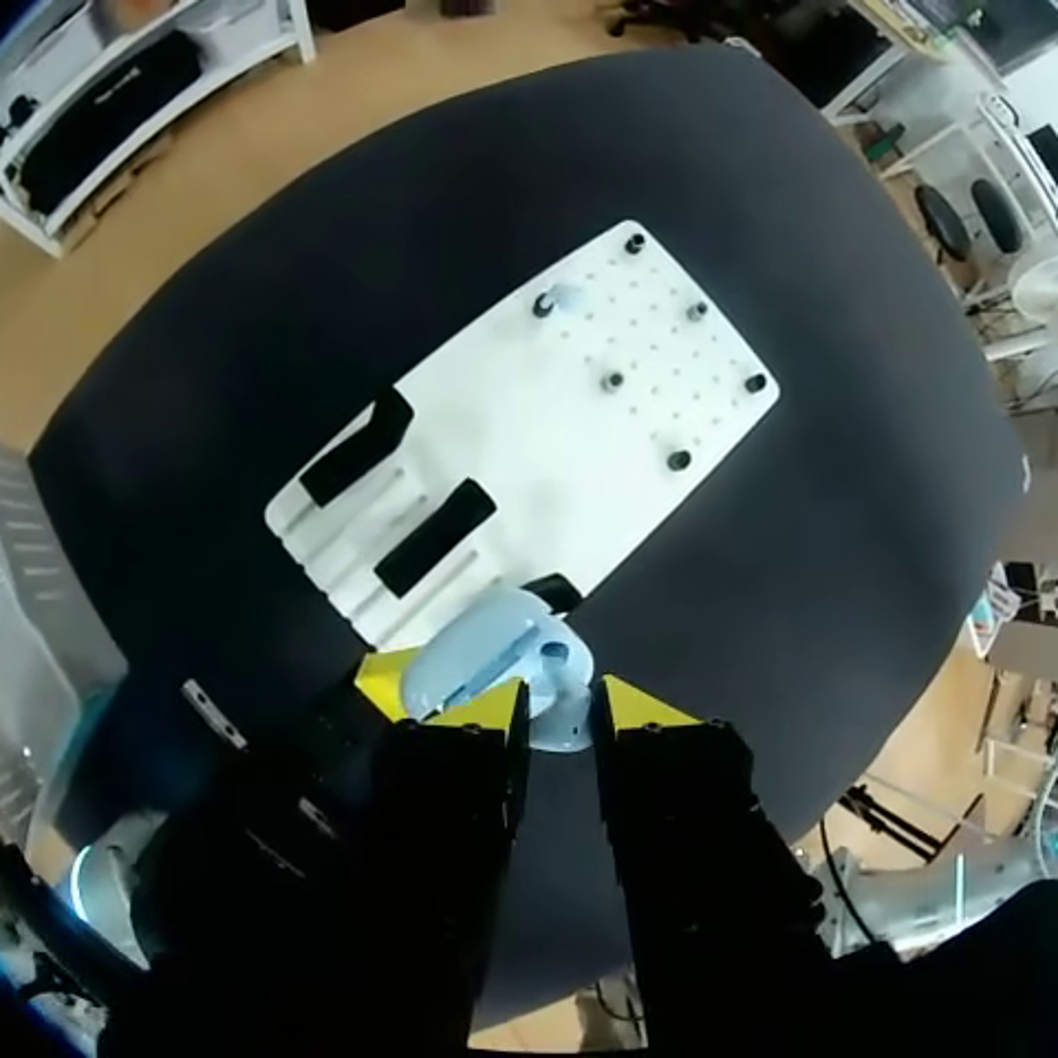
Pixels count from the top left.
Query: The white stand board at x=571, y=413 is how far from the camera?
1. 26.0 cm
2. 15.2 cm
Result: 1
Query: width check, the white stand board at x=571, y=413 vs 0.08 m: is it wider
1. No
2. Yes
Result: 2
